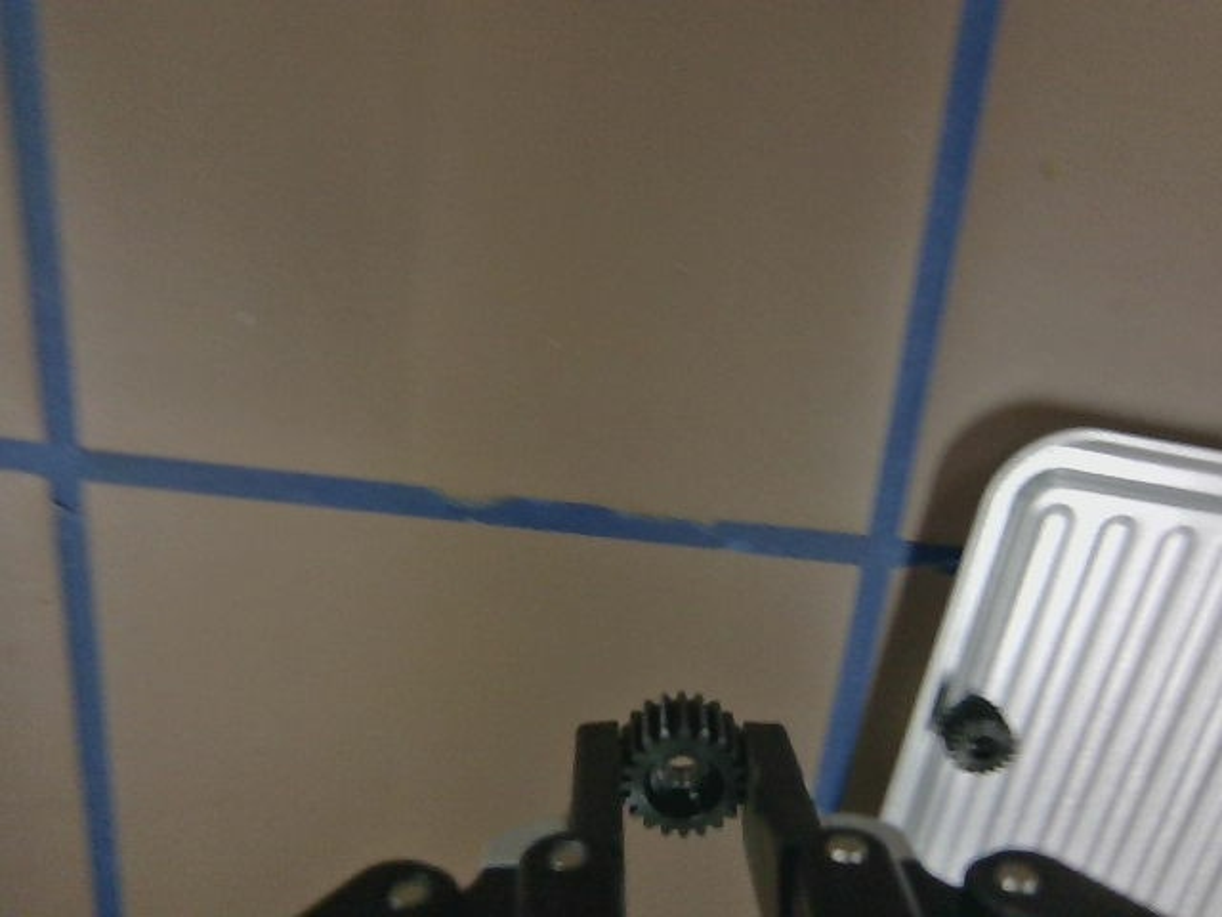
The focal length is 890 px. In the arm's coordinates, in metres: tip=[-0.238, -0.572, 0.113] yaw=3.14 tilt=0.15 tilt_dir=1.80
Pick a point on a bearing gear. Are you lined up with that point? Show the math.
Bearing gear: at (684, 774)
Where the gripper would land: (638, 540)
Gap right in the image ≈ -0.001 m
Gap up in the image ≈ 0.014 m (measured in the arm's xy plane; from this camera angle, the point appears below the landing spot)
Image right, in the arm's axes = (cos(yaw), sin(yaw)) = (cos(3.14), sin(3.14)) = (-1.000, 0.002)
Image up, in the arm's axes = (-sin(yaw), cos(yaw)) = (-0.002, -1.000)
Move = gap right × image right + gap up × image up = -0.001 × (-1.000, 0.002) + 0.014 × (-0.002, -1.000) = (0.001, -0.014) m
New position = tip + move = (-0.238, -0.572) + (0.001, -0.014) = (-0.237, -0.586) m
Length of the move = √(0.001² + (-0.014)²) = 0.014 m
Lined up (within 0.02 m)? 0.014 < 0.02, so yes
